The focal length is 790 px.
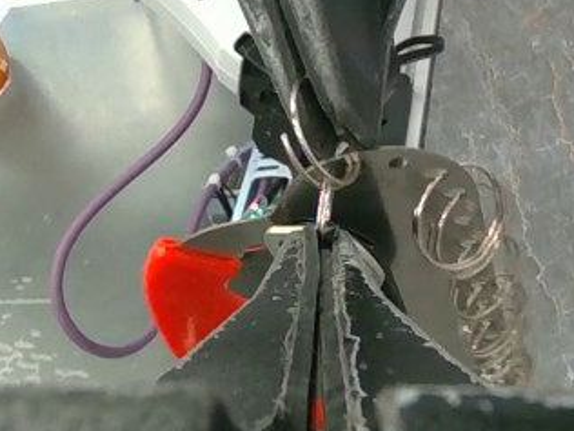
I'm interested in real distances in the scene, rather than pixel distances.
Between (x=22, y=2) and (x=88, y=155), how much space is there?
0.28m

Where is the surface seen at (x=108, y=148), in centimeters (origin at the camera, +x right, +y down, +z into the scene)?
(-14.4, -5.6, 64.5)

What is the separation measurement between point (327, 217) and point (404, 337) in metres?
0.06

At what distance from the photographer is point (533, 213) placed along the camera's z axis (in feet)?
1.58

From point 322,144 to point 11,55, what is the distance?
694 millimetres

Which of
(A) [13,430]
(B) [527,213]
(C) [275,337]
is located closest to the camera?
(A) [13,430]

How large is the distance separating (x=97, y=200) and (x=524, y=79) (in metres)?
0.31

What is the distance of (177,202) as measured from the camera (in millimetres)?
584

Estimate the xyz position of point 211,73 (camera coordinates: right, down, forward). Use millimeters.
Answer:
(-58, -111, 608)

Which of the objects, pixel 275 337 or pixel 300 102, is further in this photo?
pixel 300 102

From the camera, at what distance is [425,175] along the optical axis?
151 millimetres

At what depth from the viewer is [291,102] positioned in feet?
0.50

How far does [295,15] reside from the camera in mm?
147

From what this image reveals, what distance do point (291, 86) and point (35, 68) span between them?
654 mm

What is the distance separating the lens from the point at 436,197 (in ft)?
0.50

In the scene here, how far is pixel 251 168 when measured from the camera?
583 mm

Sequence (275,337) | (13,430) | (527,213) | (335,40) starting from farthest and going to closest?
(527,213) > (335,40) > (275,337) > (13,430)

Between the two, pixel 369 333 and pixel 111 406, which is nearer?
pixel 111 406

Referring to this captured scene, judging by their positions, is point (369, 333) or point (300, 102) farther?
point (300, 102)

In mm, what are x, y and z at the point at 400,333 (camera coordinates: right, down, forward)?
(14, 14, 94)

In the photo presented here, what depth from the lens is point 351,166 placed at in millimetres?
150

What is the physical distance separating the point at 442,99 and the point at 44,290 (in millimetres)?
317

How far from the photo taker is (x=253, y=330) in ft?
0.31
